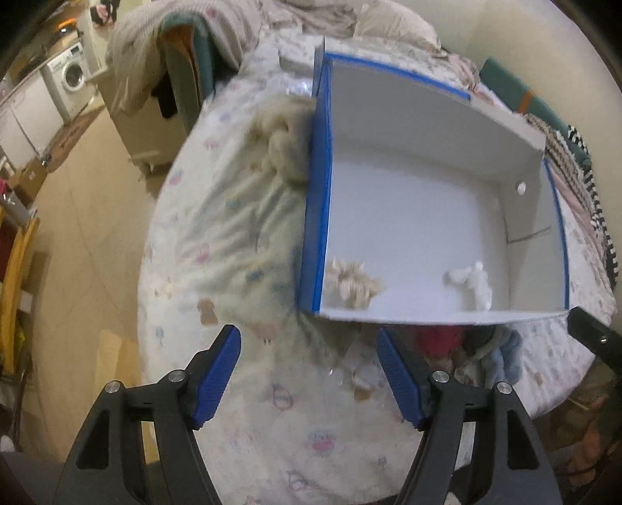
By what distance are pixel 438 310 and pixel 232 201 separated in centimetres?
28.4

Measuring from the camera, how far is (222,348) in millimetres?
89

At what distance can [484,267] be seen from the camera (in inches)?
10.93

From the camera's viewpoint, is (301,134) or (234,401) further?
(301,134)

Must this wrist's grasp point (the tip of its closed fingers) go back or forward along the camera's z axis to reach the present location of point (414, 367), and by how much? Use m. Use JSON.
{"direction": "back", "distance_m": 0.055}

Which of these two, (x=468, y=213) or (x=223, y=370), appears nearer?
(x=223, y=370)

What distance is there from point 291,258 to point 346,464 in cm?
22.7

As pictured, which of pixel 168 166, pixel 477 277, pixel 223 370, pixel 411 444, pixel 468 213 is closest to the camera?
pixel 223 370

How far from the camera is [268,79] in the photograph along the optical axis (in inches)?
15.47

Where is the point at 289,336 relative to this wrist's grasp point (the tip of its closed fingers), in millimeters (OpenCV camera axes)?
(-18, 35, 94)

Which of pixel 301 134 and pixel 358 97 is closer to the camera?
pixel 358 97

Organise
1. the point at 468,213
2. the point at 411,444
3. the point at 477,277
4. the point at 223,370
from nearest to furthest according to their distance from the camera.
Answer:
the point at 223,370, the point at 411,444, the point at 477,277, the point at 468,213

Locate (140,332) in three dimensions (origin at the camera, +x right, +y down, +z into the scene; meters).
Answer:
(-0.181, 0.074, 0.204)

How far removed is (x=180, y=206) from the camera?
266 millimetres

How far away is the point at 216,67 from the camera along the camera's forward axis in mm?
360

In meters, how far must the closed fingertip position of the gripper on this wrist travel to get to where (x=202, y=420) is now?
0.079

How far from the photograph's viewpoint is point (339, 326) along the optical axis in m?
0.236

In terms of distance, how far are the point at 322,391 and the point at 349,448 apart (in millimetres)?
70

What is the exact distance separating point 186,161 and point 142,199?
0.788 m

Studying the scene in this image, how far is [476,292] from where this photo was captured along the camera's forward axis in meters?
0.254

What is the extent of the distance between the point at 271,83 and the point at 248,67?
6.7 centimetres

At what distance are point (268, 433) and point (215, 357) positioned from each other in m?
0.159

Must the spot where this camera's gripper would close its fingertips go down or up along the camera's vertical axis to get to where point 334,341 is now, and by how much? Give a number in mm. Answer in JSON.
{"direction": "down", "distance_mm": 42}

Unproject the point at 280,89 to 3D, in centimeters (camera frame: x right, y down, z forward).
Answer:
(-5.7, -36.3, 39.8)

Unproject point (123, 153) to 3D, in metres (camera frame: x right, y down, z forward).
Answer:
(-1.029, -0.617, 0.923)

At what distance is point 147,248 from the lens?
0.817 ft

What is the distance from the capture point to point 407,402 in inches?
2.70
